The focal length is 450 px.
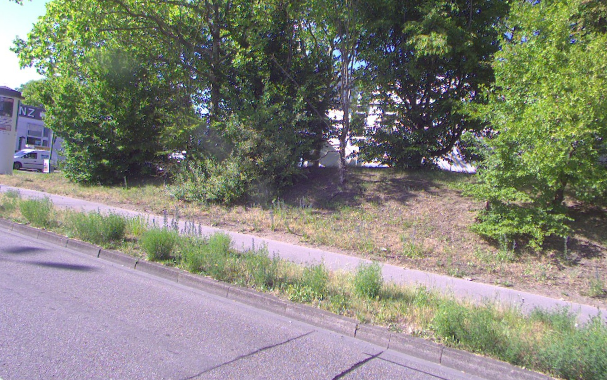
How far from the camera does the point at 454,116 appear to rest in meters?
13.7

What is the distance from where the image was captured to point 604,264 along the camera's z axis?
882cm

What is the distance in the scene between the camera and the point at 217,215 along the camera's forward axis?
12.6 metres

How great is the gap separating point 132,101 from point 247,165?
666 centimetres

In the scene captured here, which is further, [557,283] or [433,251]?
[433,251]

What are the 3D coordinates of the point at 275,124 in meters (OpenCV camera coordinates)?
(-0.94, -2.13, 15.22)

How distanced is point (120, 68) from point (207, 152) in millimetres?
5577

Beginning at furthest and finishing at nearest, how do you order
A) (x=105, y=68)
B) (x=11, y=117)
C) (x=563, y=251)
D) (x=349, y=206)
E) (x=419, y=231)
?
1. (x=11, y=117)
2. (x=105, y=68)
3. (x=349, y=206)
4. (x=419, y=231)
5. (x=563, y=251)

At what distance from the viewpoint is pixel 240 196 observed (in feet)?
45.5

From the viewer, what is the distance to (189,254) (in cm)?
724

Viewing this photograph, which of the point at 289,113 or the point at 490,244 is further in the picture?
the point at 289,113

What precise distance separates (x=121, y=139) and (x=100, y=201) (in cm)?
268

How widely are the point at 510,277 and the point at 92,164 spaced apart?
597 inches

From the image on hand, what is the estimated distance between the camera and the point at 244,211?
43.9 feet

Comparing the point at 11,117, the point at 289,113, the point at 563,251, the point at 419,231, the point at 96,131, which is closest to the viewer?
the point at 563,251

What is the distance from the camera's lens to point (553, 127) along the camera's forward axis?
372 inches

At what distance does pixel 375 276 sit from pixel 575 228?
6622mm

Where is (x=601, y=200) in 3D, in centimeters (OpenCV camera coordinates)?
(655, 23, 968)

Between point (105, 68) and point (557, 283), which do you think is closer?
point (557, 283)

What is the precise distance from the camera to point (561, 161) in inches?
339

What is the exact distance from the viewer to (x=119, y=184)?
1753 cm

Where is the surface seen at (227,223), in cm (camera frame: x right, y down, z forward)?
(-209, 90, 1232)

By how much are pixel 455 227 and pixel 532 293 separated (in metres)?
3.04
